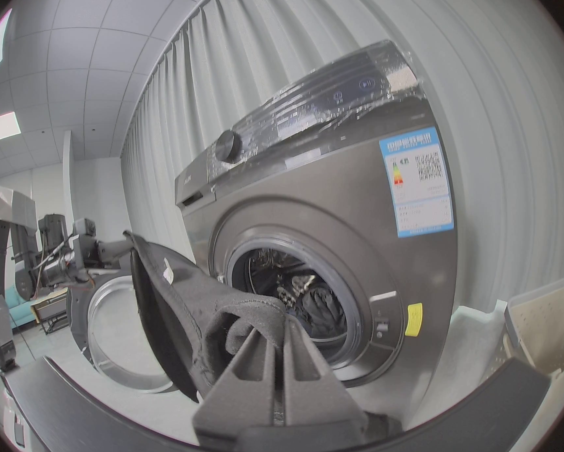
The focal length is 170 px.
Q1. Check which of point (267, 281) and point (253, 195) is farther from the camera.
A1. point (267, 281)

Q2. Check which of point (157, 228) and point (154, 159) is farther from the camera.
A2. point (157, 228)

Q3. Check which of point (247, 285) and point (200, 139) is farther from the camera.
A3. point (200, 139)

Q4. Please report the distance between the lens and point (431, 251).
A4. 16.0 cm

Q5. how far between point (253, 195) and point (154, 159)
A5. 216.2 cm

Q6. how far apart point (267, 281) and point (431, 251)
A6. 55.3 cm

